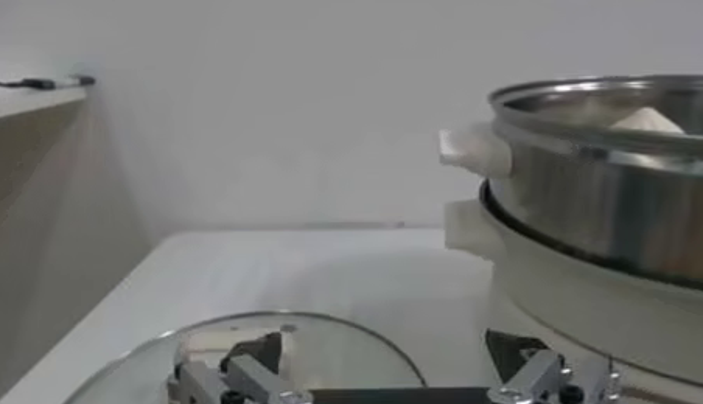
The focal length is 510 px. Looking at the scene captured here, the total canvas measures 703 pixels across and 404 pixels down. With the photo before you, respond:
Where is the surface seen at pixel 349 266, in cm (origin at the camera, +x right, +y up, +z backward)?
(-0.3, -7.8, -61.6)

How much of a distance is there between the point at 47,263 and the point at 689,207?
84.9 cm

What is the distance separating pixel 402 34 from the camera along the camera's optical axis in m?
0.655

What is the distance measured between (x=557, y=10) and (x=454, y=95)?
0.158 metres

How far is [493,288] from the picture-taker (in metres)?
0.390

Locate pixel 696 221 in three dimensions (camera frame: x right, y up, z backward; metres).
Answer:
(0.160, -0.009, -0.233)

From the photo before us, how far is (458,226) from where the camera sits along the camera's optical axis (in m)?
0.380

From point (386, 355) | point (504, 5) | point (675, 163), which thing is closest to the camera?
point (675, 163)

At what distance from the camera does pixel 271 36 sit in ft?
2.192

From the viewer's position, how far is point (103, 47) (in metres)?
0.689

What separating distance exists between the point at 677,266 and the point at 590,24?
48.2cm

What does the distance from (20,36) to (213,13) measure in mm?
268

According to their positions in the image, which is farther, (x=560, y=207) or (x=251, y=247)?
(x=251, y=247)

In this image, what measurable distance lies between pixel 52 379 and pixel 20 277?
459mm

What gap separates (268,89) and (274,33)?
0.072 metres

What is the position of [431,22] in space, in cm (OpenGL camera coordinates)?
(10.1, 22.5, -64.7)

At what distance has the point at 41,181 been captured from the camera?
0.751 m

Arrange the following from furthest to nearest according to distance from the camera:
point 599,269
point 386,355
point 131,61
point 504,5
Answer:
point 131,61, point 504,5, point 386,355, point 599,269

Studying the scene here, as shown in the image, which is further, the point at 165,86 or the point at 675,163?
the point at 165,86

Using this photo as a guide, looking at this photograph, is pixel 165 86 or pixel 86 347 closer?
pixel 86 347

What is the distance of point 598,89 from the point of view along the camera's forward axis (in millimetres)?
450

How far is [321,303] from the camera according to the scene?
0.538m

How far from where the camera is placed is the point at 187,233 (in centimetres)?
73.6
